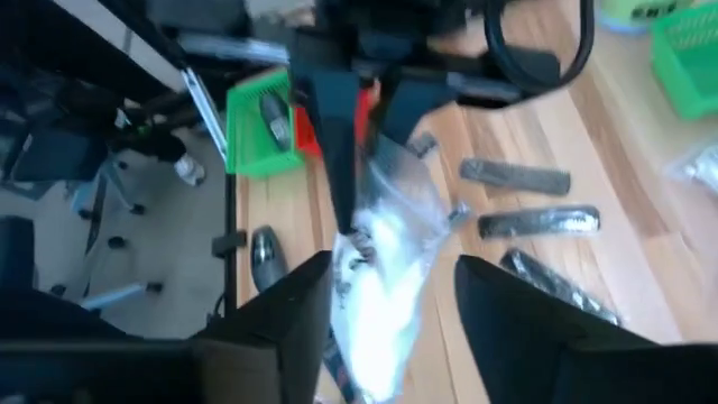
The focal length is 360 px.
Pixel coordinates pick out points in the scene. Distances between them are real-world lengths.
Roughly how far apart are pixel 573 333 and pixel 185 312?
170.2cm

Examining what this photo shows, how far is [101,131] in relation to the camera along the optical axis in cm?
66.7

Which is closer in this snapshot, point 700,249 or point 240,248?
point 700,249

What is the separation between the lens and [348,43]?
157mm

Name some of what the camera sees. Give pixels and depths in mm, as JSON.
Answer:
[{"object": "sachet", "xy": [386, 263], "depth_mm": 146}]

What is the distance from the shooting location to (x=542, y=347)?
0.063 metres

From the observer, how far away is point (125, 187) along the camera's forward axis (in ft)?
6.328

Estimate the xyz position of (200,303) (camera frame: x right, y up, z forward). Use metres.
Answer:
(-0.662, -0.416, 1.510)

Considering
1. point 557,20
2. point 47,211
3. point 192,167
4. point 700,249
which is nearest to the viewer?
point 700,249

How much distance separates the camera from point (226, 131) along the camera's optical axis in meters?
0.594

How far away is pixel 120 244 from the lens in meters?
1.780

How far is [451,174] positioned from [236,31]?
360 millimetres

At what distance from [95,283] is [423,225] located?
210.3 centimetres

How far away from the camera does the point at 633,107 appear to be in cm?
42.4

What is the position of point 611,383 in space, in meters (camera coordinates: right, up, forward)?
(0.034, -0.024, 0.048)

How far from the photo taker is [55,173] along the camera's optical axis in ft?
4.961

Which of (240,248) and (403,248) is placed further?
(240,248)

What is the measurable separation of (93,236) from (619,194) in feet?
7.294
